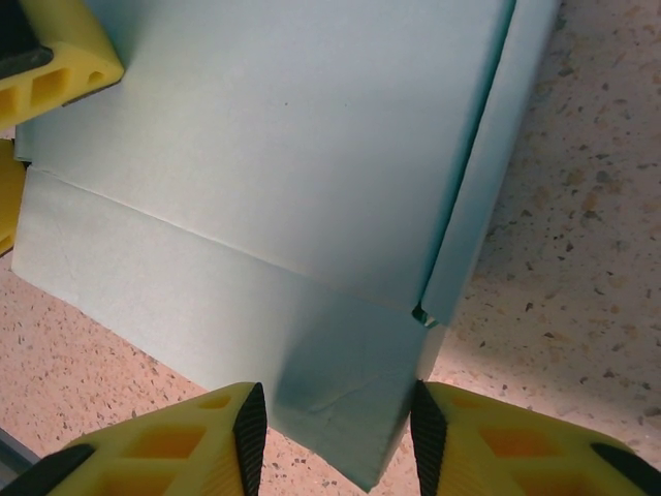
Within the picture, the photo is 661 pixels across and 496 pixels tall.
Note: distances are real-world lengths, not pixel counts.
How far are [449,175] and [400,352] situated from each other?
0.037 m

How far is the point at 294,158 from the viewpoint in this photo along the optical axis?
0.295ft

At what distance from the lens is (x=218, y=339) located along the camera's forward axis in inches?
4.08

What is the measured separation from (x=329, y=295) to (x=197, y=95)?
0.060m

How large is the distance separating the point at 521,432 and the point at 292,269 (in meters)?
0.055

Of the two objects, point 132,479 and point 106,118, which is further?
point 106,118

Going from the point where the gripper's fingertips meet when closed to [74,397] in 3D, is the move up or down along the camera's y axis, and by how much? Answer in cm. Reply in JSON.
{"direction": "down", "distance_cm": 4.5}

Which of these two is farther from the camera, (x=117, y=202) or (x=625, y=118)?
(x=117, y=202)

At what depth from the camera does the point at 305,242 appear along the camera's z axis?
0.091 meters

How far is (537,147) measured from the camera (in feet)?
0.343

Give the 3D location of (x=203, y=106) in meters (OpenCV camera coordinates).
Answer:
(-0.032, -0.036, 0.101)

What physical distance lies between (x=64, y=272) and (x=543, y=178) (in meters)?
0.149

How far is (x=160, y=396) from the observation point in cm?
18.5

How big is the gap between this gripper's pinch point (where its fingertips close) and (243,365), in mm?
26

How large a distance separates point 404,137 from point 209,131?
0.050 m

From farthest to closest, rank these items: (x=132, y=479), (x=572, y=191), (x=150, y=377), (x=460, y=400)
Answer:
(x=150, y=377), (x=572, y=191), (x=460, y=400), (x=132, y=479)

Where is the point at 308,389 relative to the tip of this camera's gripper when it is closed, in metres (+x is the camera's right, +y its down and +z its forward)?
(-0.007, -0.003, 0.000)

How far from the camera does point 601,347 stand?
10.3 centimetres

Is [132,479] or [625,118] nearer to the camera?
[132,479]

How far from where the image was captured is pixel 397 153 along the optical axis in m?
0.080

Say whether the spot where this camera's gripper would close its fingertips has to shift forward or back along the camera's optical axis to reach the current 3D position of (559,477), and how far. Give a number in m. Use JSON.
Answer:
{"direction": "back", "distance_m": 0.035}

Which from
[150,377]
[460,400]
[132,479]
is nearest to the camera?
[132,479]

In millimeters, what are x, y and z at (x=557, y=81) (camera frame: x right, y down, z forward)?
(57, -43, 101)

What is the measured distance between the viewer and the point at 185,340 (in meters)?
0.109

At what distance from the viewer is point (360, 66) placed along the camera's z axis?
8.3 cm

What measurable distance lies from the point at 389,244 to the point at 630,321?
6.8cm

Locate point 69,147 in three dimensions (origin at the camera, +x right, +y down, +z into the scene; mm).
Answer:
(-83, -33, 126)
